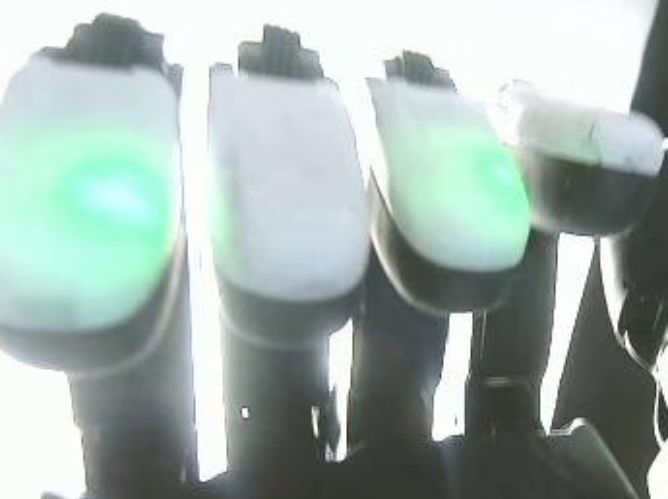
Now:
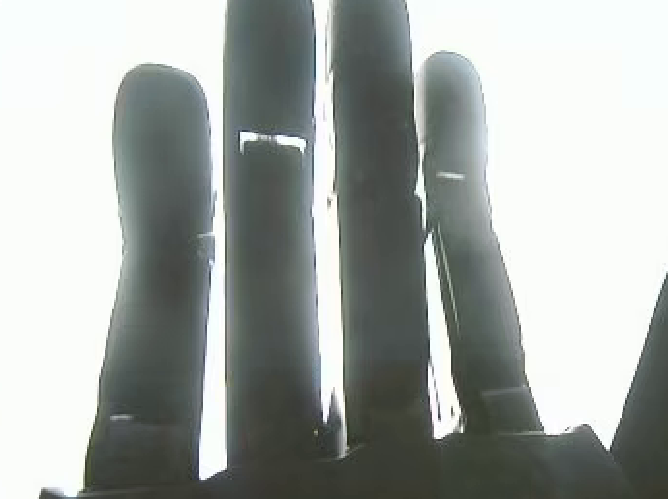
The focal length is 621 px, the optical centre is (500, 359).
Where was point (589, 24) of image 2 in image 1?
[479, 83]
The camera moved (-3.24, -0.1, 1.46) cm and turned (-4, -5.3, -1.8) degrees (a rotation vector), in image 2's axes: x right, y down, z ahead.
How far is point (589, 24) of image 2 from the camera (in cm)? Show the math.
In image 1: (479, 83)
Lens distortion: too large to triangulate
Depth by eye ≈ 46.8 cm
